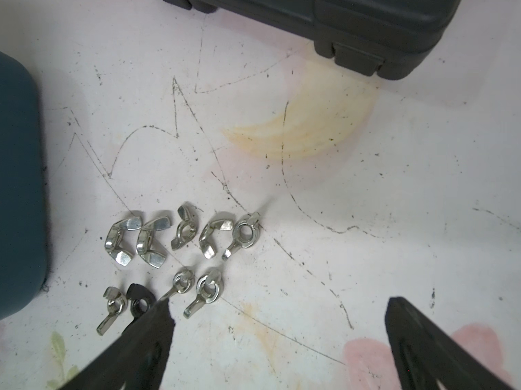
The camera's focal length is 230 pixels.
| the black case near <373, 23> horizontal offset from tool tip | Right by 4.9 centimetres |
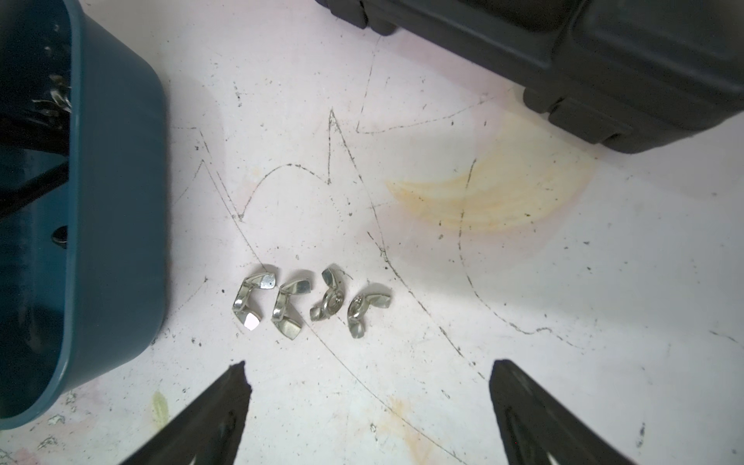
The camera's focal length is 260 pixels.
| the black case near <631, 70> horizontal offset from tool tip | Right by 10.3 centimetres |
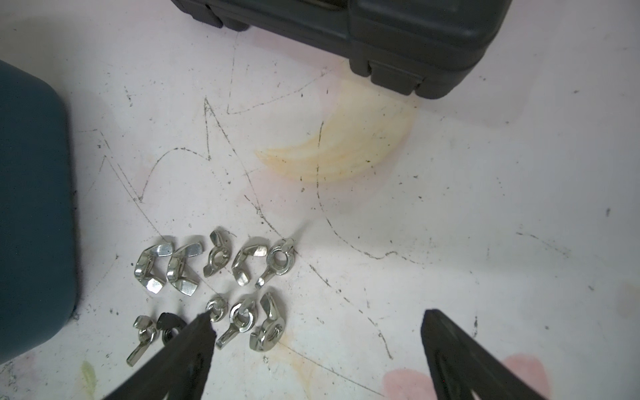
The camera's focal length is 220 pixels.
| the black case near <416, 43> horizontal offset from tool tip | Right by 4.8 centimetres |
